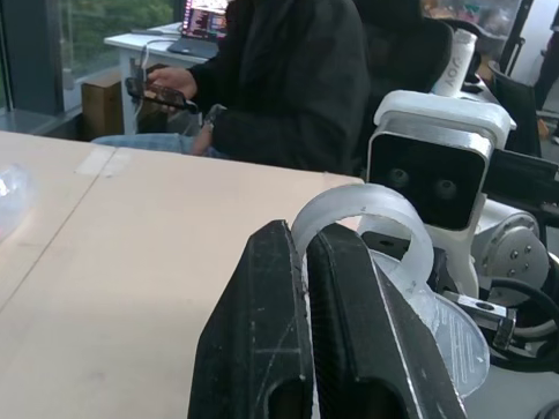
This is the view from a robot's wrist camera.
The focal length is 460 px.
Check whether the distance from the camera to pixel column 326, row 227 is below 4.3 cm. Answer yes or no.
no

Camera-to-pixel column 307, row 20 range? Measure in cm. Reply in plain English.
The camera is separated from pixel column 307, row 20 by 85.8 cm.

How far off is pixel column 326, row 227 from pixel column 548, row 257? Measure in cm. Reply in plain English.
The distance of pixel column 548, row 257 from pixel column 326, row 227 is about 25.4 cm.

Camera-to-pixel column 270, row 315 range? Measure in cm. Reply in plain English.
Pixel column 270, row 315 sits 6.5 cm from the camera.

